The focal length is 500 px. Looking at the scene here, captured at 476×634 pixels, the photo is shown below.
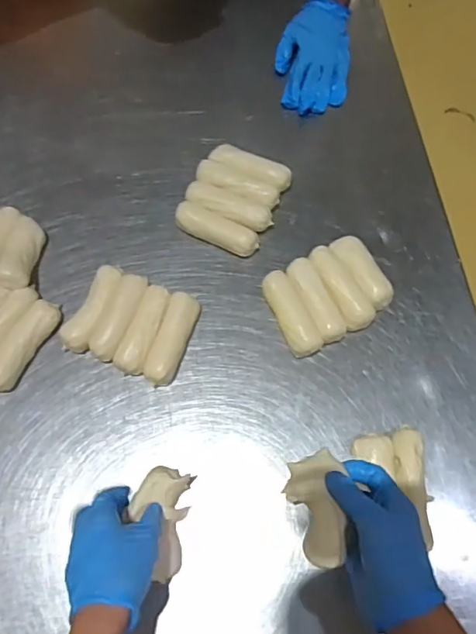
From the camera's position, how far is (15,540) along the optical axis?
1.696 feet

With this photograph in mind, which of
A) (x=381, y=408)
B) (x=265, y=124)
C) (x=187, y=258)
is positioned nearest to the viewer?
(x=381, y=408)

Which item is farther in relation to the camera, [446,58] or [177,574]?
[446,58]

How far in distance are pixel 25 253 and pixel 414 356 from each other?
18.69 inches

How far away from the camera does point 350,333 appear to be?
590 mm

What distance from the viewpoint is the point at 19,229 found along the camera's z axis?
61.7 centimetres

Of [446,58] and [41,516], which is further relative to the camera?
[446,58]

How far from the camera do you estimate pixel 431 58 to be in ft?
6.73

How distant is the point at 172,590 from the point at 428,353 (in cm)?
37.7

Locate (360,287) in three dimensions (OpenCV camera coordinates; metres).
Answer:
(0.142, -0.035, 0.585)

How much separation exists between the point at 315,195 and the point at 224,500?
15.53 inches

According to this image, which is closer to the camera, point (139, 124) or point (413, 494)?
point (413, 494)

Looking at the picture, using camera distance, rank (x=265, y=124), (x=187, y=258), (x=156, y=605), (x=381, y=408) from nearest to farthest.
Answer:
(x=156, y=605) → (x=381, y=408) → (x=187, y=258) → (x=265, y=124)

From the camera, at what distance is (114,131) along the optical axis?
0.86m

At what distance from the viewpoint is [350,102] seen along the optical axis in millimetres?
729

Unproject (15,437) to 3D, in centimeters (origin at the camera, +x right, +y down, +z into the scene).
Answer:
(-24.7, 13.4, 55.9)

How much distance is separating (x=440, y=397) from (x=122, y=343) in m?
0.36

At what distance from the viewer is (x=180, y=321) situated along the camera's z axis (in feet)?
1.90

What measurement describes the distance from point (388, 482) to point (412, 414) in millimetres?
130

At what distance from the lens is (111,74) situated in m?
0.84

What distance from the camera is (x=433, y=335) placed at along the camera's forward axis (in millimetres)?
588

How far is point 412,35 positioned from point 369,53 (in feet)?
5.26

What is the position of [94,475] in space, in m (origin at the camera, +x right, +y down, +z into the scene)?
(-0.154, 0.171, 0.543)
